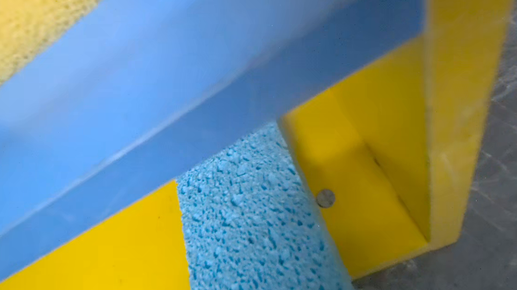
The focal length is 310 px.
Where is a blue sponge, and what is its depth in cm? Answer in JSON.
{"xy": [266, 266], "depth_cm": 14.7}
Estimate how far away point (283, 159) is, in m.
0.167
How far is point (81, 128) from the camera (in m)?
0.065
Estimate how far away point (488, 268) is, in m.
0.127
